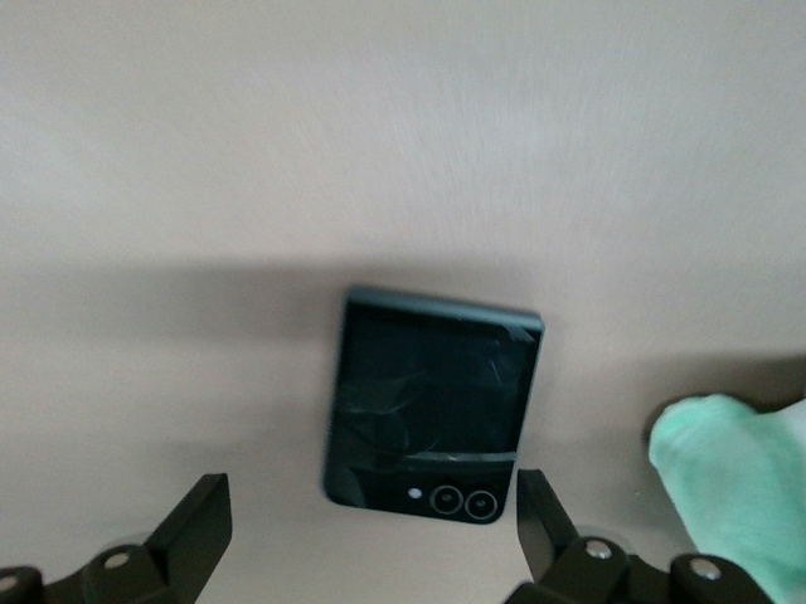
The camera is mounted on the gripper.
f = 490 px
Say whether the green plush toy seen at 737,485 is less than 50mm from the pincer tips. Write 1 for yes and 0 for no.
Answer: 0
